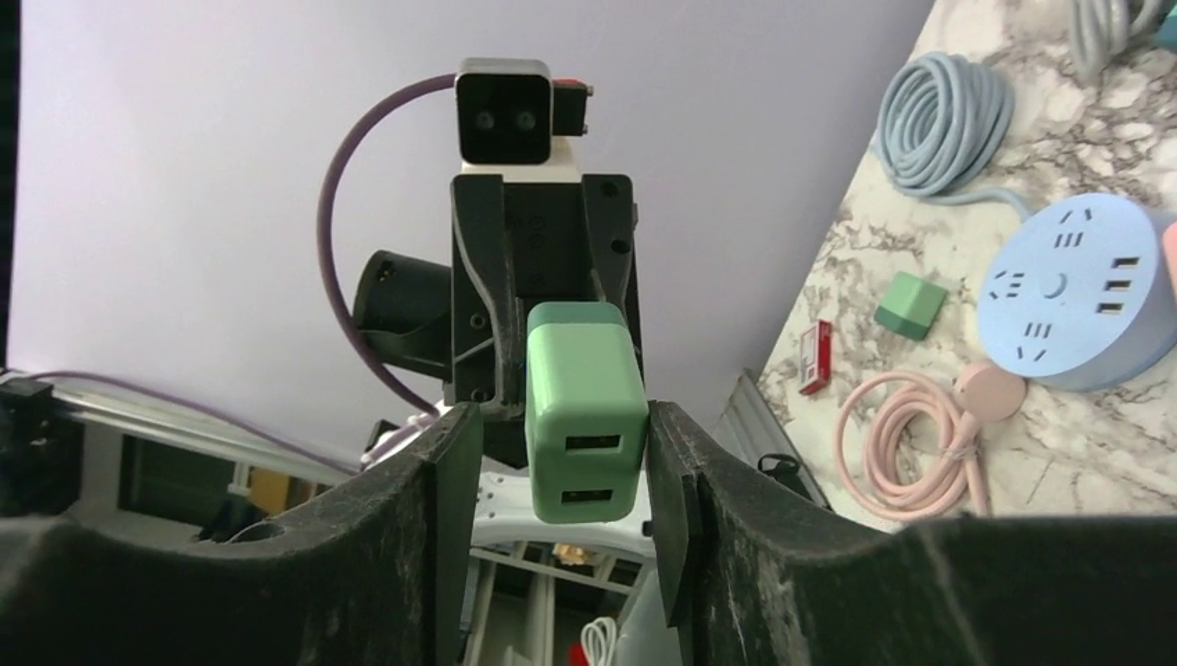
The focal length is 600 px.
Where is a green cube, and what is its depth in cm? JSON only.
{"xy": [909, 305], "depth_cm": 46.4}
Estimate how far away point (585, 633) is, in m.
0.997
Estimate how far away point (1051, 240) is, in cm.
34.7
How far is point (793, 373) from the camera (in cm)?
67.1
